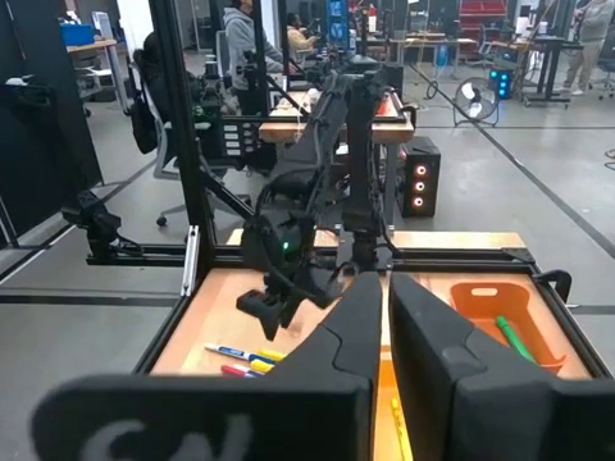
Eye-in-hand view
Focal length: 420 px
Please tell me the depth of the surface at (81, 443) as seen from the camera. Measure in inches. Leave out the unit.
1.4
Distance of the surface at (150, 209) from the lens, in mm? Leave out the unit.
3171
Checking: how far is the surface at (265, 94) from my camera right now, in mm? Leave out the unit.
2243
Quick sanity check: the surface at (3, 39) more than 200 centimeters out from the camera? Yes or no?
Yes.
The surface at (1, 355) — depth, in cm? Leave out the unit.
196.2
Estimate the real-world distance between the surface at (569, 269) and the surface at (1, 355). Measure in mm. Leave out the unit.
2881
